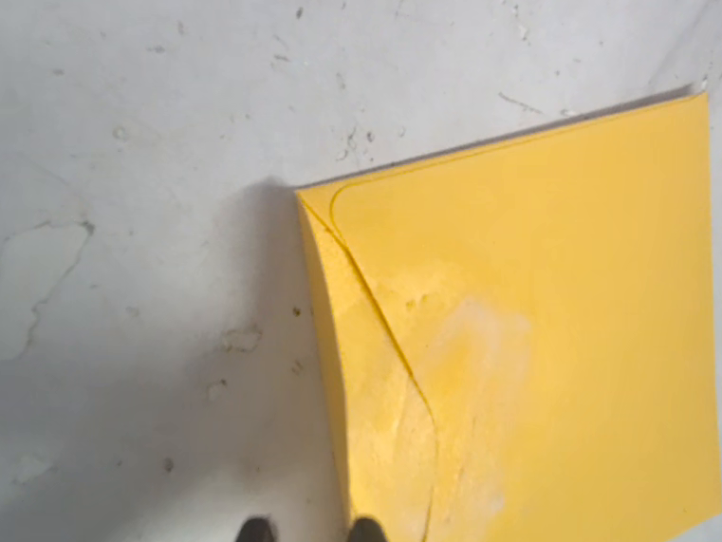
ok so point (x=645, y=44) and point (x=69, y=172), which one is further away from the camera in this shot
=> point (x=645, y=44)
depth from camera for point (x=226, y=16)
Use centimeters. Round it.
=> about 11 centimeters
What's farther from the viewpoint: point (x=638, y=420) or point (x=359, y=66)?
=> point (x=638, y=420)
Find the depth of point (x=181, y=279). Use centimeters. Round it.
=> about 11 centimeters
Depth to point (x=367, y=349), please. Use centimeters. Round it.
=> about 13 centimeters
